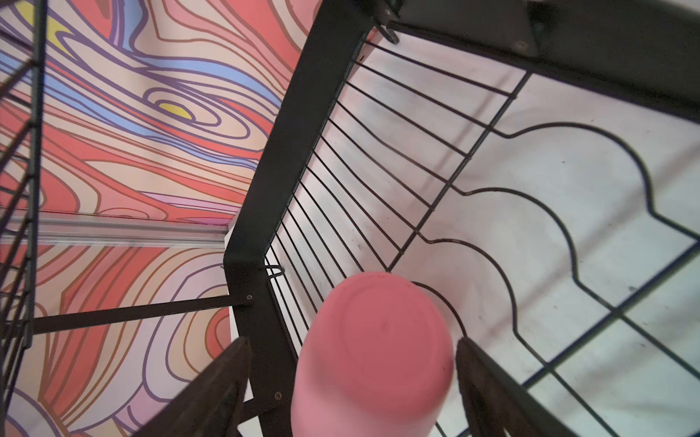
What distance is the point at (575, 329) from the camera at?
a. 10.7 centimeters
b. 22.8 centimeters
a.
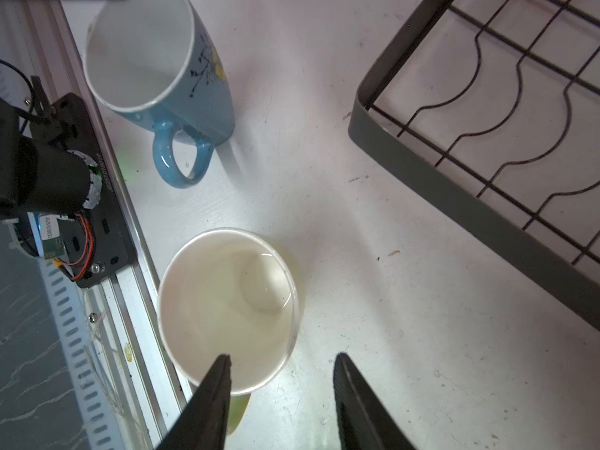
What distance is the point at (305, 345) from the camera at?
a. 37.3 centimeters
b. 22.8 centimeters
b.
